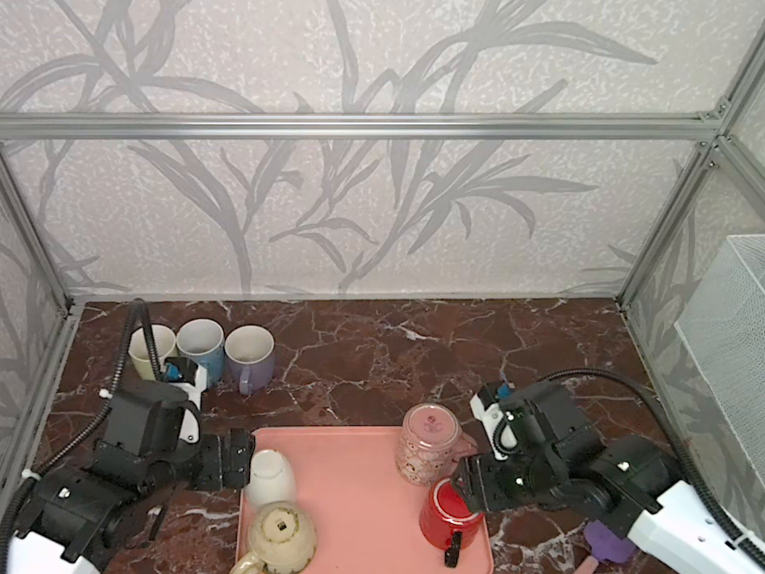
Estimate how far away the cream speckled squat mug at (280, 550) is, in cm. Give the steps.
Endpoints: (248, 538), (311, 561)
Physical span ≈ 9.4 cm
Span in pixels = √((311 - 248)² + (561 - 538)²) = 67 px
Focal length ≈ 590 px
Depth = focal length × physical span / span in pixels = 590 × 9.4 / 67 = 82.8 cm
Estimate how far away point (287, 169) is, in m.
1.058
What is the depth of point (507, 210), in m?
1.132
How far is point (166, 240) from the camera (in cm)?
117.1
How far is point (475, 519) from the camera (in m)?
0.846
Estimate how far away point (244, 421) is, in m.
1.057
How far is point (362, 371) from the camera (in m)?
1.128
